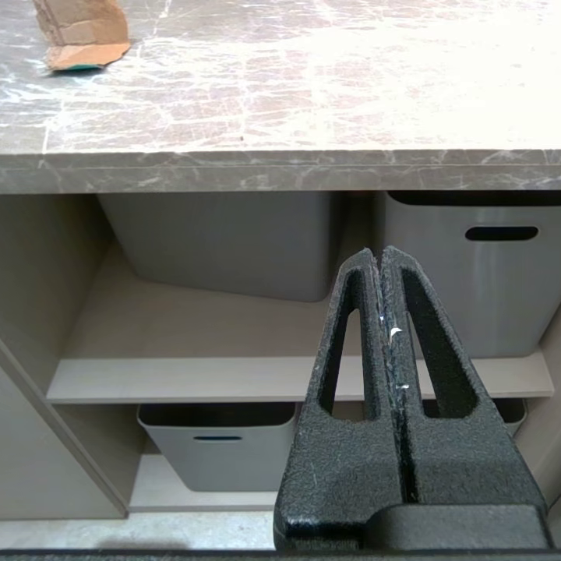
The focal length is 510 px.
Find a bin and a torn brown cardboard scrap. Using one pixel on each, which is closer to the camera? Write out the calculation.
Bin: at (499, 242), depth: about 56.0 cm
Torn brown cardboard scrap: at (83, 24), depth: about 48.8 cm
Comparison: 48.8 < 56.0
Closer: torn brown cardboard scrap
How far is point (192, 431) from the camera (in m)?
0.798
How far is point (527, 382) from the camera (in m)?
0.731
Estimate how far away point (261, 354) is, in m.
0.756
